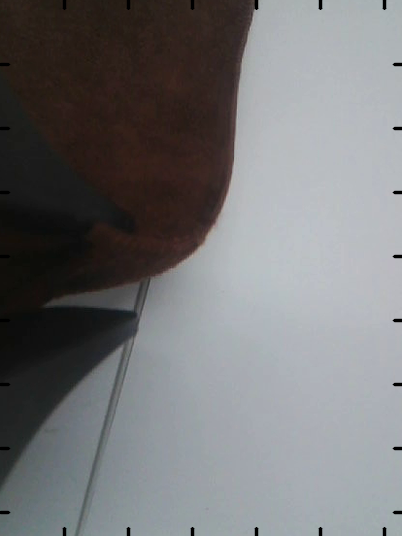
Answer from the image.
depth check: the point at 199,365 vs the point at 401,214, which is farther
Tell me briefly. The point at 401,214.
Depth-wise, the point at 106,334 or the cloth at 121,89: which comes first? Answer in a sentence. It looks like the point at 106,334 is nearer.
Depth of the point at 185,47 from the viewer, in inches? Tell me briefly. Maybe 8.5 inches.
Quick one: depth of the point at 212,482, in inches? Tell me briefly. 8.3 inches or so.
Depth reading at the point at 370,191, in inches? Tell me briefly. Somewhere near 10.1 inches.
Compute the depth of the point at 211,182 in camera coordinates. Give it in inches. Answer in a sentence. It's about 8.3 inches away.
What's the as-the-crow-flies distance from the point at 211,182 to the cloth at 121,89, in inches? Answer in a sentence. It comes to 2.0 inches.
